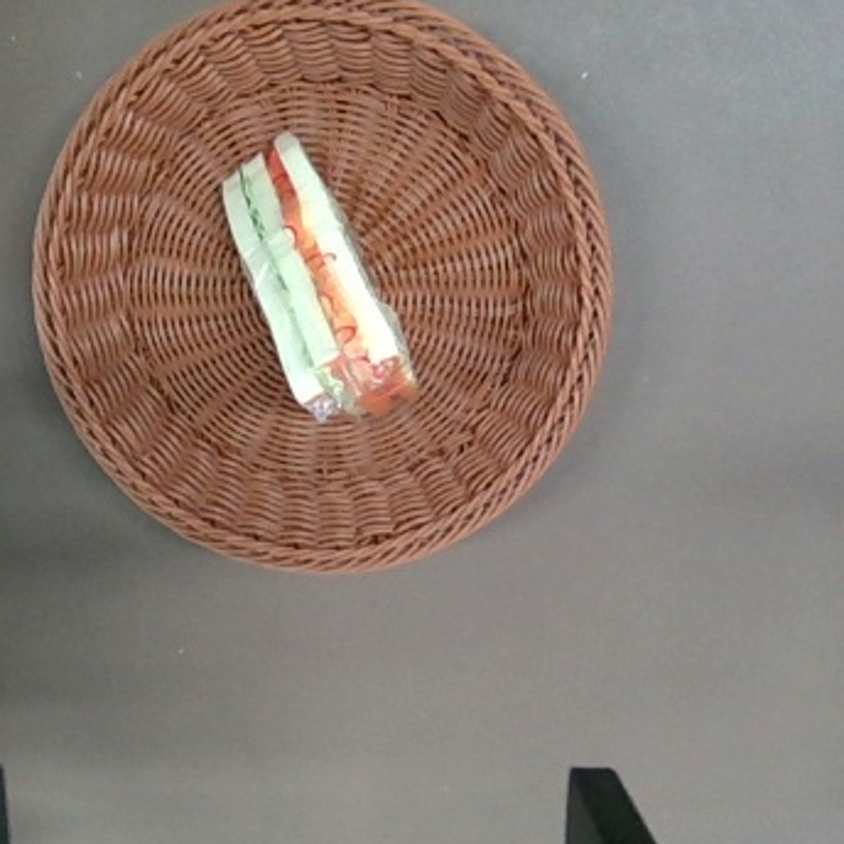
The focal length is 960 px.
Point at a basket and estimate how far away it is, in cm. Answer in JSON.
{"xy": [460, 175], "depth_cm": 49.9}
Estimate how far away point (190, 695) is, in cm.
61.4
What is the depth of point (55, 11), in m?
0.49
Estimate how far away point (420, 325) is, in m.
0.52
